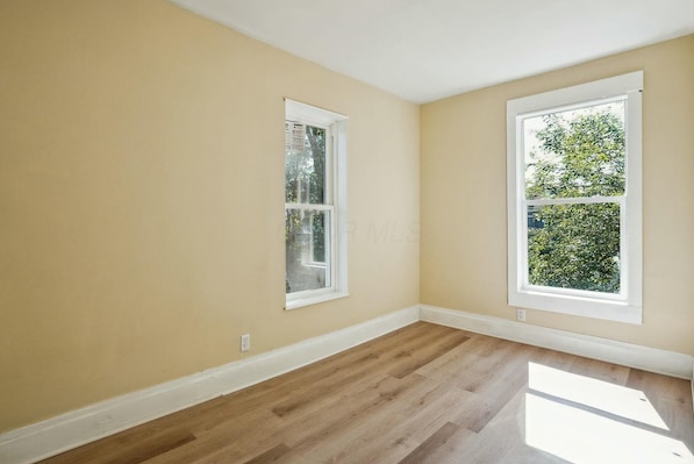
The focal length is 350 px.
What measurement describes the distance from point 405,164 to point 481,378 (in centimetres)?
243

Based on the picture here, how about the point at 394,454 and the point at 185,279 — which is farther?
the point at 185,279

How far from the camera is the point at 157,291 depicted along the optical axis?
224cm

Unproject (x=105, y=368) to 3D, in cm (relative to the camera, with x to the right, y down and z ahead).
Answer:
(-139, 78, 204)

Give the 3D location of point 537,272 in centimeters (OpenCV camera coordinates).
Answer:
(192, 41, 354)

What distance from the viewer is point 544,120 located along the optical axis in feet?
11.3

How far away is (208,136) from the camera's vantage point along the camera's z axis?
2.46 metres

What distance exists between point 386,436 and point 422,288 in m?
2.50

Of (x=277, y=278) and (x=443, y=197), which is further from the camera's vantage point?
(x=443, y=197)

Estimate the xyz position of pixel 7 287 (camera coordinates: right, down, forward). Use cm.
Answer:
(-167, 28, 175)

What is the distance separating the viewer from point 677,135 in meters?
2.70

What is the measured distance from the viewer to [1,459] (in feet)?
5.64

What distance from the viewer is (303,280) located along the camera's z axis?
3269 millimetres

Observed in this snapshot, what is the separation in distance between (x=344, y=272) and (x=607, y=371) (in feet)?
7.66

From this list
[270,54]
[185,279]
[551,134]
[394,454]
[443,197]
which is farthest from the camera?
[443,197]

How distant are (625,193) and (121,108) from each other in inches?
149

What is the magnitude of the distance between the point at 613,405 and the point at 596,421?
0.98 feet

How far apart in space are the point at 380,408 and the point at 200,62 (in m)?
2.62

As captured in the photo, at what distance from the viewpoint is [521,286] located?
11.8 ft

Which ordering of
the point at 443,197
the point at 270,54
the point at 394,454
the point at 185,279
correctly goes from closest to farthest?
1. the point at 394,454
2. the point at 185,279
3. the point at 270,54
4. the point at 443,197

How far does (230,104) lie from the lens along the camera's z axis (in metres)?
2.58

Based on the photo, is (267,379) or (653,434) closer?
(653,434)

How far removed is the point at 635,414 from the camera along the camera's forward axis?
2205 millimetres
